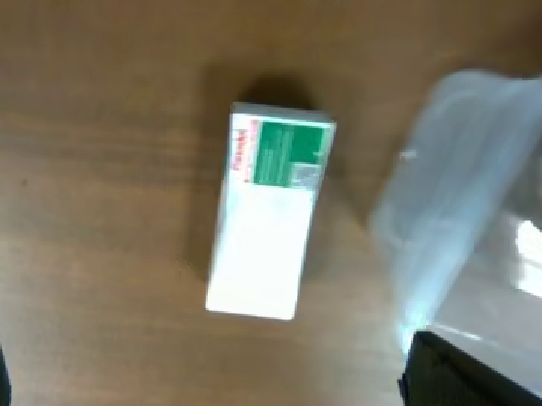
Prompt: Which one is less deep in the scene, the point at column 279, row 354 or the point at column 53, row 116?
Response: The point at column 53, row 116, it seems.

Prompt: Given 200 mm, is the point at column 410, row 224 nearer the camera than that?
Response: no

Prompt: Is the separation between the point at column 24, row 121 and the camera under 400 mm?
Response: yes

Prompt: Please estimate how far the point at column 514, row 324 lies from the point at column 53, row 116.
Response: Best guess: 313 mm.

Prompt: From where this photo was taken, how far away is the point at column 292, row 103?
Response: About 266 mm from the camera.

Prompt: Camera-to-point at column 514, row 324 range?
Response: Roughly 337 mm.

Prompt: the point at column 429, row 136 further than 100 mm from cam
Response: yes

